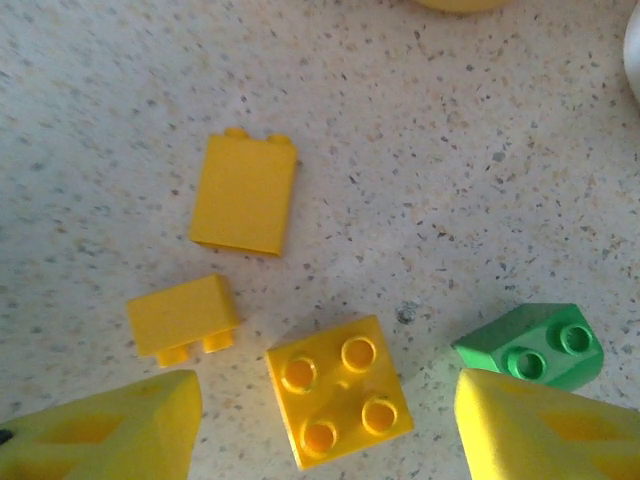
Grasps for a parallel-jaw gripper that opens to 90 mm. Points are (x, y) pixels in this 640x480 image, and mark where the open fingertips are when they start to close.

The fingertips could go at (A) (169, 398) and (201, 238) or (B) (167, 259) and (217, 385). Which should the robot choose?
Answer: B

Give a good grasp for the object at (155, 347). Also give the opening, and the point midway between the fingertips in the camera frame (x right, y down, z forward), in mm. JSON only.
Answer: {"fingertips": [[122, 285], [254, 351]], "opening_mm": 52, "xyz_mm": [-47, 26, 137]}

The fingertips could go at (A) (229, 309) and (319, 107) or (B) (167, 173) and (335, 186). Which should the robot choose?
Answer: B

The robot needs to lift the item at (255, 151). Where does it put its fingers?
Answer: [[177, 184], [323, 206]]

